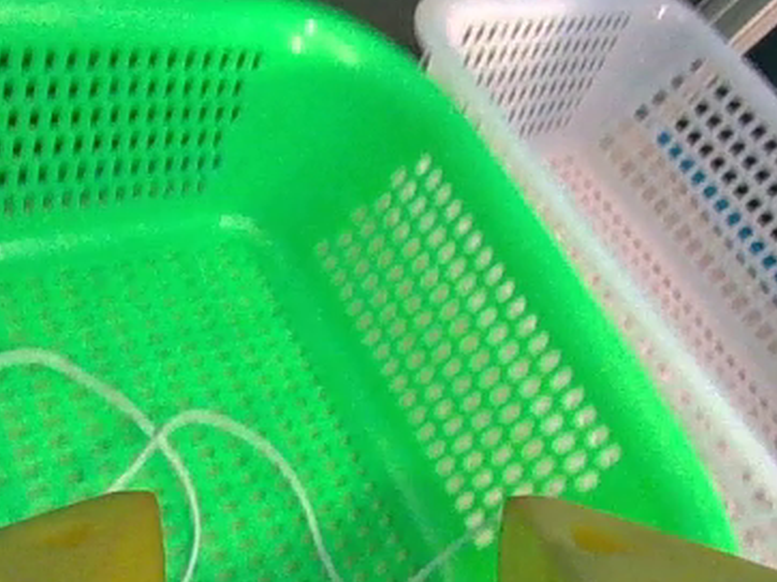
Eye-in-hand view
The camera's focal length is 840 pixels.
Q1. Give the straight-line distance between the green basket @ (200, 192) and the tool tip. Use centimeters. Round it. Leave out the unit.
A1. 26

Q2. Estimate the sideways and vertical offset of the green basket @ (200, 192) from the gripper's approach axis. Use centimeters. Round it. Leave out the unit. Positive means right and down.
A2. -5, 7

